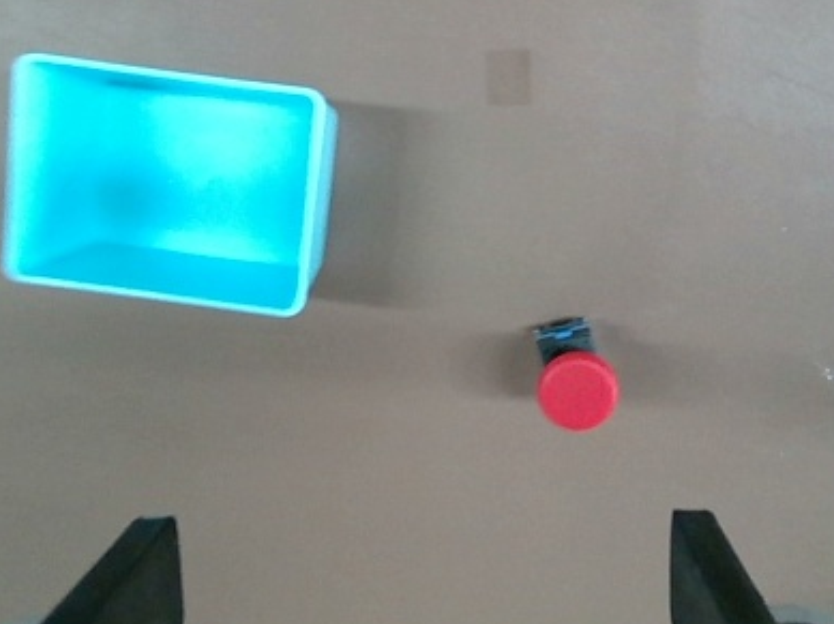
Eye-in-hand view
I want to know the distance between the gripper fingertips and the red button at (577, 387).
Roughly 24.2 centimetres
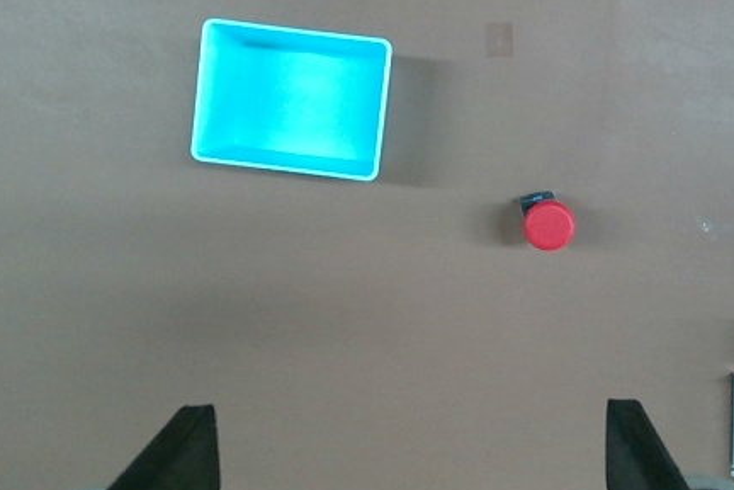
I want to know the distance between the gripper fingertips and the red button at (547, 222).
Roughly 35.5 centimetres
